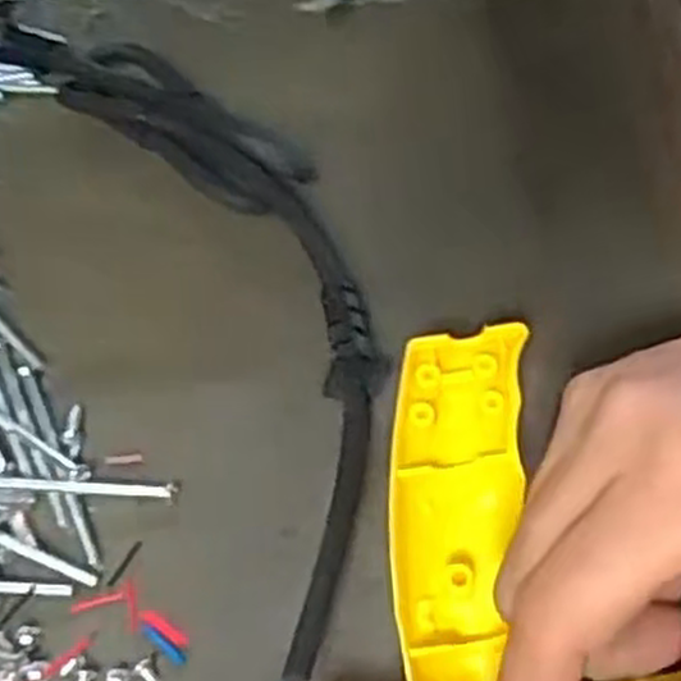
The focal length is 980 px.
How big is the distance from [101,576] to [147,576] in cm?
1.3

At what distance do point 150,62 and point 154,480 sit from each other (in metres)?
0.171

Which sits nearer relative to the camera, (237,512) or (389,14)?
(237,512)

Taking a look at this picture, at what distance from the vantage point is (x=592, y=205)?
1.124 ft

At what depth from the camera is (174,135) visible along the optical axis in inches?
13.64

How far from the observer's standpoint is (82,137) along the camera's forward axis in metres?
0.377

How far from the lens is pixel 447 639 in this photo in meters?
0.247

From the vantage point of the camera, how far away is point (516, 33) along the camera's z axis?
1.277ft

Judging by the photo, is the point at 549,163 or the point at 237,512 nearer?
the point at 237,512

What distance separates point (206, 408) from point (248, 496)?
3.2 centimetres

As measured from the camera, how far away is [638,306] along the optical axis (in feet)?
1.012

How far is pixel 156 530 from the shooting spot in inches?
11.29

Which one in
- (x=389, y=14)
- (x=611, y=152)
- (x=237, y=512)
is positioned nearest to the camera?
(x=237, y=512)

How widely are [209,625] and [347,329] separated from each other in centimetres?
9.4

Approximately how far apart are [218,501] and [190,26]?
0.678ft

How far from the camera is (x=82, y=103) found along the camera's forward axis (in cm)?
35.7

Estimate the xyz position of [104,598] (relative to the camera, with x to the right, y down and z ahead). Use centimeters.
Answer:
(-6.6, 7.3, 27.8)

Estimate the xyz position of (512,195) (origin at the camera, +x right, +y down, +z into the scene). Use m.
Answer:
(0.062, -0.051, 0.350)

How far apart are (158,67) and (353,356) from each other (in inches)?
6.18

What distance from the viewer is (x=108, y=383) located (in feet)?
1.033

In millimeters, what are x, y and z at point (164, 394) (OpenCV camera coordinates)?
(-54, 17, 308)

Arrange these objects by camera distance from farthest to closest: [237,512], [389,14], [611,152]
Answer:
1. [389,14]
2. [611,152]
3. [237,512]
